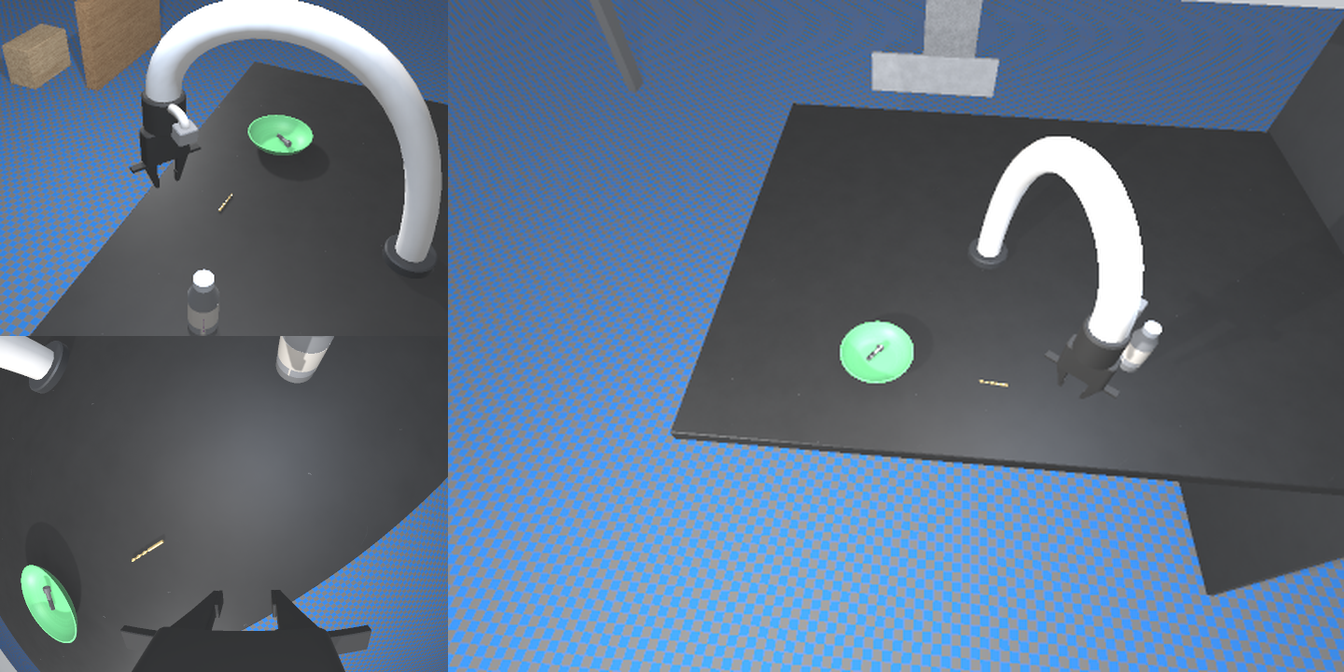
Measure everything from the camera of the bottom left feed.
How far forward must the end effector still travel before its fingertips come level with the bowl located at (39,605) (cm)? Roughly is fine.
10 cm

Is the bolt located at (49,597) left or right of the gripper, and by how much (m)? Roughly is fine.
0.34 m to the left

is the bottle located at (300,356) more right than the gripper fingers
Yes

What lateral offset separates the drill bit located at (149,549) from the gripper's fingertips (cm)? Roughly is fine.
12 cm to the left

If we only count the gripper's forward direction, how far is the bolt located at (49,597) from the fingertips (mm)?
97 mm

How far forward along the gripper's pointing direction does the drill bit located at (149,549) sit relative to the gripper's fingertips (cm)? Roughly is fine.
11 cm

